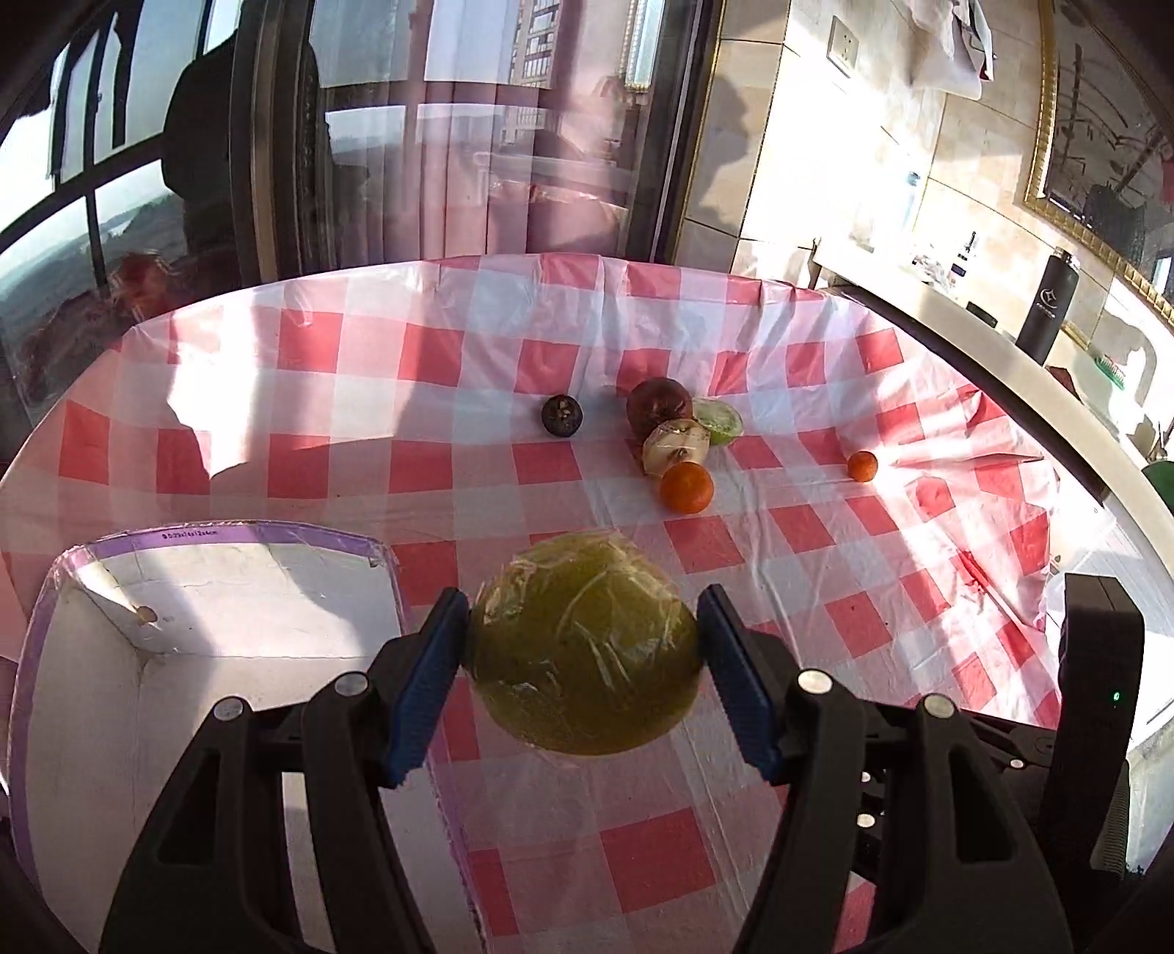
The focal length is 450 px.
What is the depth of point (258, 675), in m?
0.221
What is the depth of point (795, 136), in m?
0.432
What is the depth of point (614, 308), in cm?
41.0
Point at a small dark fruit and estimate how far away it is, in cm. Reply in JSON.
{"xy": [658, 398], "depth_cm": 42.0}
